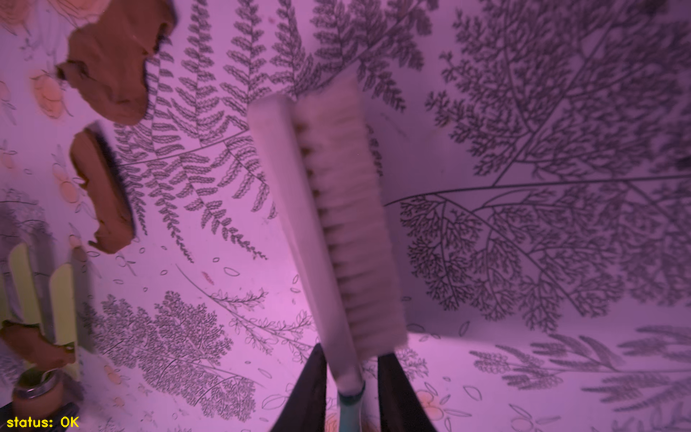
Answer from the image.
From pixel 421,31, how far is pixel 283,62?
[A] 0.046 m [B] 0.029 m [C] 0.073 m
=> [A] 0.046 m
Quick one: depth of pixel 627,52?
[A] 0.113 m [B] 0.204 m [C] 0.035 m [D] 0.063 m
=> [D] 0.063 m
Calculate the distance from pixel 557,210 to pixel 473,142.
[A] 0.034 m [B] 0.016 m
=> [A] 0.034 m
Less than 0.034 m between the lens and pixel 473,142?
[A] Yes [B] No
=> [B] No
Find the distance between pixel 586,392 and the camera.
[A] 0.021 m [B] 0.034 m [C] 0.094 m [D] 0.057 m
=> [C] 0.094 m
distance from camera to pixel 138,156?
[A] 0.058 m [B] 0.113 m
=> [B] 0.113 m
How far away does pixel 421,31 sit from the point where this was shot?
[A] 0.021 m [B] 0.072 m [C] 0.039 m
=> [B] 0.072 m
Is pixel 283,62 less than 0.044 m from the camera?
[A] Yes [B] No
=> [B] No
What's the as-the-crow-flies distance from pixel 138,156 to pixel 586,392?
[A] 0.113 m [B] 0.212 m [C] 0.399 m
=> [B] 0.212 m
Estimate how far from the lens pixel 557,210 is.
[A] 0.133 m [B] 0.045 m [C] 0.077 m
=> [C] 0.077 m
